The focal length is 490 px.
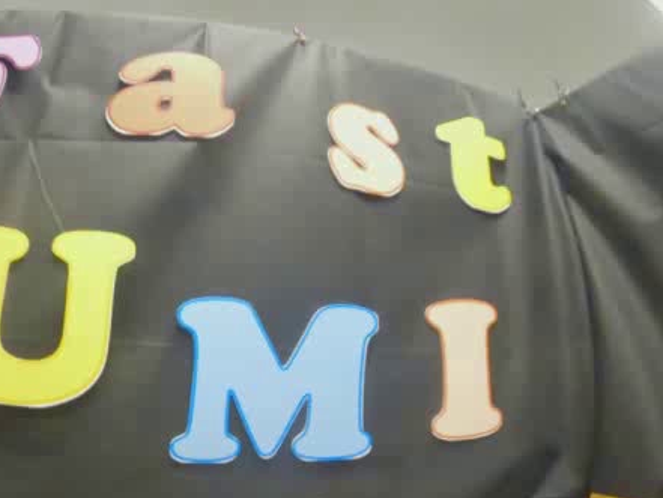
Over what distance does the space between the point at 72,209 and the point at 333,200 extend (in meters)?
0.508

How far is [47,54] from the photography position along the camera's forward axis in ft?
2.726

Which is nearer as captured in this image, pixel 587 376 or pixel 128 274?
pixel 128 274

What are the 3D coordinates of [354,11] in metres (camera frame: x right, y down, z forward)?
(0.215, -1.390, 2.236)

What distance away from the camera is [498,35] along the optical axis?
2.363 metres

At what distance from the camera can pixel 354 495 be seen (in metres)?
0.810

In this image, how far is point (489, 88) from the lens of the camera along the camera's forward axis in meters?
1.457

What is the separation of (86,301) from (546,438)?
1124 mm

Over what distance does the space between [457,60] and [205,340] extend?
8.157ft

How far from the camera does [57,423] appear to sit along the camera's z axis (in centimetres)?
62.2

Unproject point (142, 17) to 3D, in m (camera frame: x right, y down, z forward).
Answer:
(-0.392, -0.643, 0.961)

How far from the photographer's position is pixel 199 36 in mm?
1003

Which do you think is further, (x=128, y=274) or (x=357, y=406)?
(x=357, y=406)

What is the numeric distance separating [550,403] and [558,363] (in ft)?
0.388

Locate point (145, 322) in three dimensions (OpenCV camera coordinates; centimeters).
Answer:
(-30.6, 13.8, 74.3)

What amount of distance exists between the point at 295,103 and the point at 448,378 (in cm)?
74.2

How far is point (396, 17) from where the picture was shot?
2277 millimetres

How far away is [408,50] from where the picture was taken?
8.157 ft

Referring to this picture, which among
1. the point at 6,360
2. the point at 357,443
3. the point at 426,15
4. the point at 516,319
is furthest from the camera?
the point at 426,15

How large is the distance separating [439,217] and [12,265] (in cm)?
89.5

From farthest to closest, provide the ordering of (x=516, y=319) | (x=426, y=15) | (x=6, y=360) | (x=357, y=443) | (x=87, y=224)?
1. (x=426, y=15)
2. (x=516, y=319)
3. (x=357, y=443)
4. (x=87, y=224)
5. (x=6, y=360)

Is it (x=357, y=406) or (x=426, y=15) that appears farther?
(x=426, y=15)

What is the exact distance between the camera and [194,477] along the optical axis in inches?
27.38
